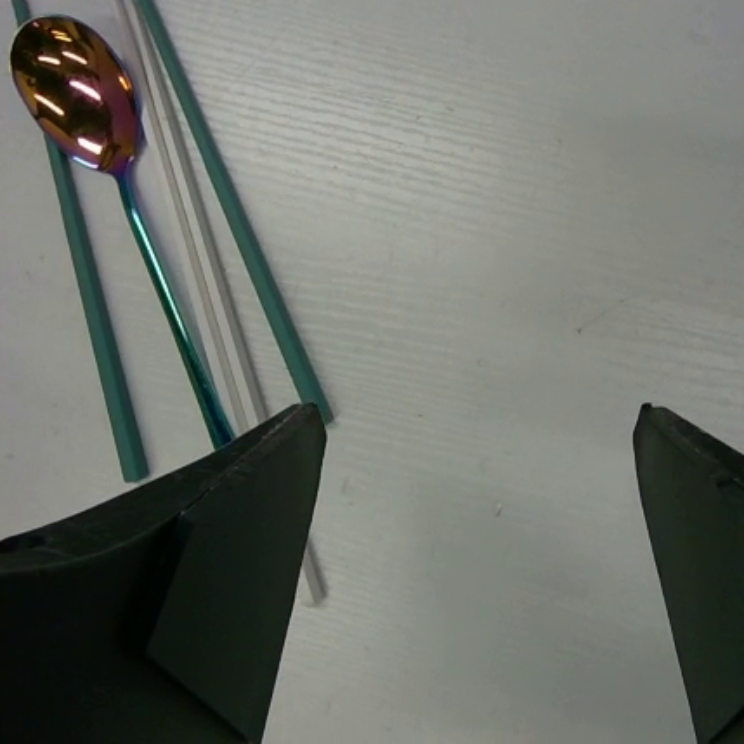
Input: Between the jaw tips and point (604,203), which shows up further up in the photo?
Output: point (604,203)
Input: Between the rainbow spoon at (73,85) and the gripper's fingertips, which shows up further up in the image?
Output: the rainbow spoon at (73,85)
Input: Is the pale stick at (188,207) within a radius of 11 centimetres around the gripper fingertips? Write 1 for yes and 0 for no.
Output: 0
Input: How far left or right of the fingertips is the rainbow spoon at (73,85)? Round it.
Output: 5 inches left
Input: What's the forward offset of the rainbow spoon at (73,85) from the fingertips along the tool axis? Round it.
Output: 5 inches
